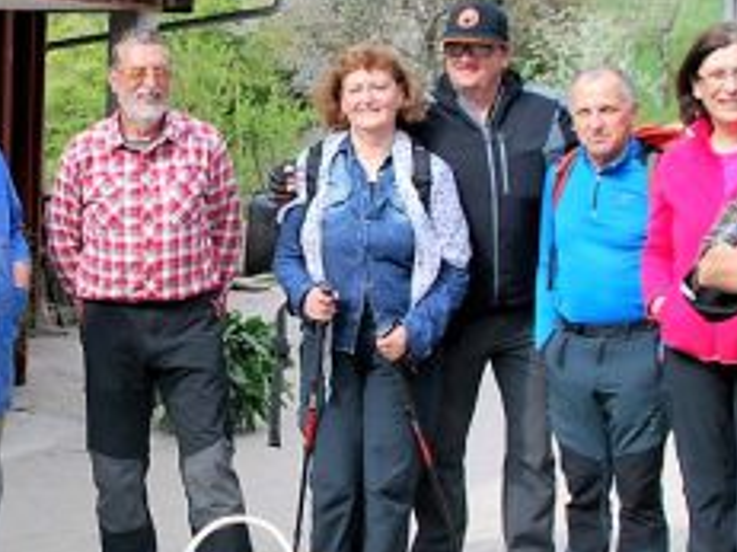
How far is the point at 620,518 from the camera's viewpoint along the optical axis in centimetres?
586

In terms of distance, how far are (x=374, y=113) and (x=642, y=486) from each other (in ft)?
5.03

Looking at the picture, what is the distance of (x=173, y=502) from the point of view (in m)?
8.46

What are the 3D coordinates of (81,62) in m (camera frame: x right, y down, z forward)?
(-4.88, -3.64, 28.31)

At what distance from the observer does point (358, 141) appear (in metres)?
5.79

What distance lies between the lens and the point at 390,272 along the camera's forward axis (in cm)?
572

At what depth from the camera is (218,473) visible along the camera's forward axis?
5758 millimetres

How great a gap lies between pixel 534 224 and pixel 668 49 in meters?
41.3

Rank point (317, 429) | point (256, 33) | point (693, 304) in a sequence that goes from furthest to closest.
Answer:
1. point (256, 33)
2. point (317, 429)
3. point (693, 304)

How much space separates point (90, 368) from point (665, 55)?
4119 centimetres

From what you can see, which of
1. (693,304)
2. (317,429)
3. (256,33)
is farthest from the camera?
(256,33)

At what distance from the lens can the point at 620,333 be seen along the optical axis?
18.7 feet

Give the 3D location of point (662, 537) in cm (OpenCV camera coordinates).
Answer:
(98, 88, 586)

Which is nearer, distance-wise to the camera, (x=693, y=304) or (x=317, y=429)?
(x=693, y=304)

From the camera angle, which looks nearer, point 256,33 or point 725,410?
point 725,410

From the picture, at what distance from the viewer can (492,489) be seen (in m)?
8.91

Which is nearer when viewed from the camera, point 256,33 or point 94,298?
point 94,298

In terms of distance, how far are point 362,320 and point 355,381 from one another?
0.78 ft

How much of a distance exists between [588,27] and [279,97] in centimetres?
942

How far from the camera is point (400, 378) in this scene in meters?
5.77

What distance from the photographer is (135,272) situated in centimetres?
563

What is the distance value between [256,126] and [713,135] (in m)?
26.0

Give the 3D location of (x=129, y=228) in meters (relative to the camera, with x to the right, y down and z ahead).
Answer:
(-0.81, -0.16, 5.63)
